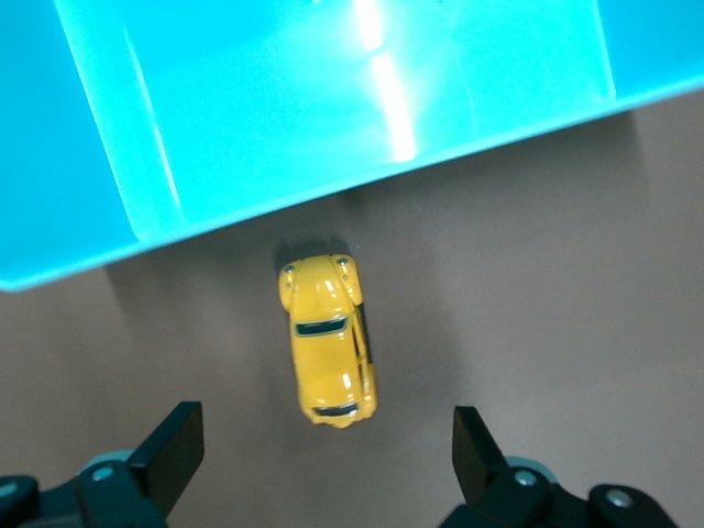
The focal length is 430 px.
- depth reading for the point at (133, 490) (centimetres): 10
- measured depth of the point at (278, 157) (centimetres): 26
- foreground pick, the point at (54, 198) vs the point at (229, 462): point at (54, 198)
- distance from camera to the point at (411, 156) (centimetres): 25
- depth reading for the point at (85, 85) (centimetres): 26
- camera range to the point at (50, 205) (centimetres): 21
